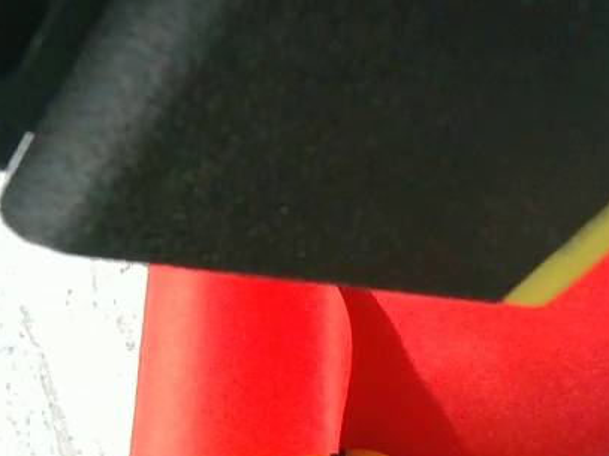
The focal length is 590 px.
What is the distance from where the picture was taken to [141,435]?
0.113 m

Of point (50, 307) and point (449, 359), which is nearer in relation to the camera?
point (449, 359)

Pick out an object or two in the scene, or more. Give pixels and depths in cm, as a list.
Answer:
- black housing (419,84): 3.3 cm

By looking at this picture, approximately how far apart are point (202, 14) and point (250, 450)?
8.6cm

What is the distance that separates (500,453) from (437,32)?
69 mm

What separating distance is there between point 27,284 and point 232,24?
0.125 m

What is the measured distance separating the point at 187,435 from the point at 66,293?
46 mm

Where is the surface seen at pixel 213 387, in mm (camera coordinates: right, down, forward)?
(-16, 29, 104)

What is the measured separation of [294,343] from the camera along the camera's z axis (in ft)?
0.323

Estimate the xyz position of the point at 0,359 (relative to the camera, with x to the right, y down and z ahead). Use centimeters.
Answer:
(-7.3, 3.2, 14.1)

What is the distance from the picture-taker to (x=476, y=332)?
84 millimetres

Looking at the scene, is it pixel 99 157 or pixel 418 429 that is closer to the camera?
pixel 99 157

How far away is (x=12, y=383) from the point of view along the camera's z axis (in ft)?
0.453

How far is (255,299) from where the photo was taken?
0.102 metres

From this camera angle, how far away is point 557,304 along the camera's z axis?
0.257 feet

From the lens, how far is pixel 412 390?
88mm

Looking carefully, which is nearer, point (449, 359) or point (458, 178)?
point (458, 178)

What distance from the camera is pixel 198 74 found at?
3.1cm
